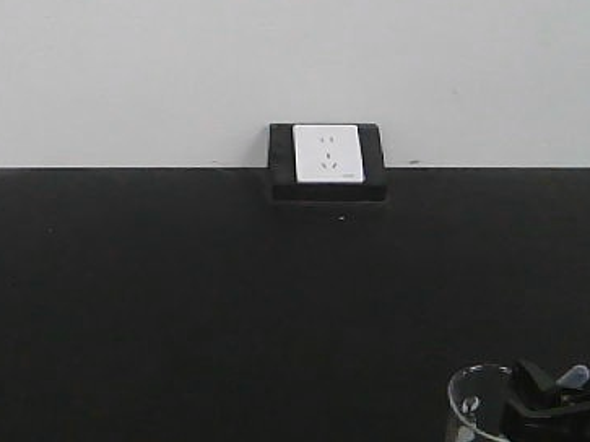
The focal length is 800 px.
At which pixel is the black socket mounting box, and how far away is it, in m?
(306, 161), 1.026 m
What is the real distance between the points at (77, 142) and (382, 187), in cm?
41.2
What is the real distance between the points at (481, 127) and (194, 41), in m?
0.41
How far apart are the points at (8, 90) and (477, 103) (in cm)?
62.4
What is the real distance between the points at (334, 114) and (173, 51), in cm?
23.1
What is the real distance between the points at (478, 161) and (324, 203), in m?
0.25
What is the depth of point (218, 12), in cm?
101.6
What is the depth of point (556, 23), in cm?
103.2
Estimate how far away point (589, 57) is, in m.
1.05
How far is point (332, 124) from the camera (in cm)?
106.4
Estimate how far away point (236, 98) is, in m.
1.07
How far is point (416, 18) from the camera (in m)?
1.01
